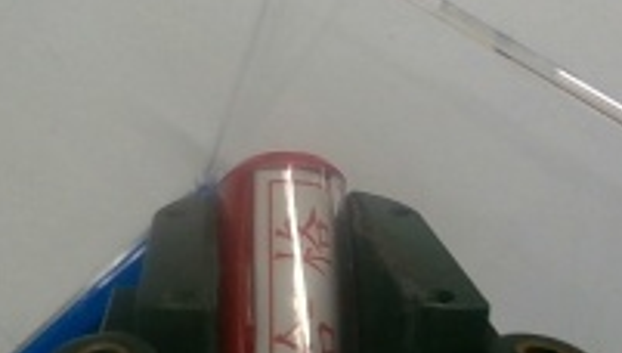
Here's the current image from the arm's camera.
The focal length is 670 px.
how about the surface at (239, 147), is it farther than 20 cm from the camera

Yes.

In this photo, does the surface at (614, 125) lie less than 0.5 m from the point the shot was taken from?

Yes.

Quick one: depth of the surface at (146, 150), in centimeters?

23.2 cm.

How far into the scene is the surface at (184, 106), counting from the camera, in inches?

9.6 in.

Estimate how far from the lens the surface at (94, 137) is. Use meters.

0.232 m.

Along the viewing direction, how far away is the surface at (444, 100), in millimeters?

259 mm.

